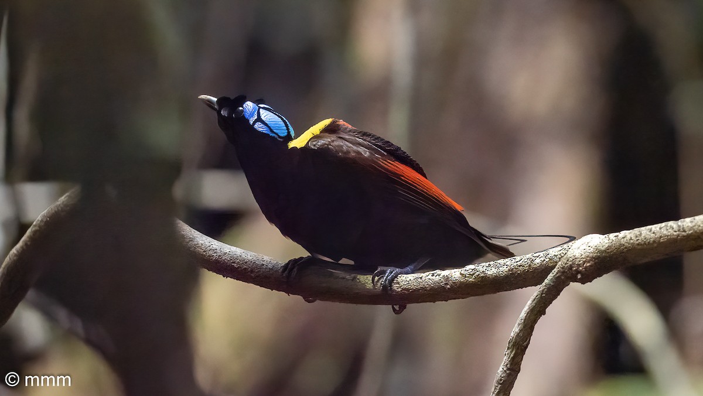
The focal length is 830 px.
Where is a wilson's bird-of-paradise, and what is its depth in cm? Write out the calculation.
Position in the image: (347, 194)
Edge pixels: (200, 97), (512, 255)
Size in pixels = √((512 − 200)² + (255 − 97)²) = 350 px
Real size ≈ 16.3 cm
Distance from the camera = focal length × real size ÷ size in pixels = 830 × 16.3 ÷ 350 = 38.7 cm
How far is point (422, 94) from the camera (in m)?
0.457
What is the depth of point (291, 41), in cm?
44.7
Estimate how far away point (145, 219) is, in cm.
41.5
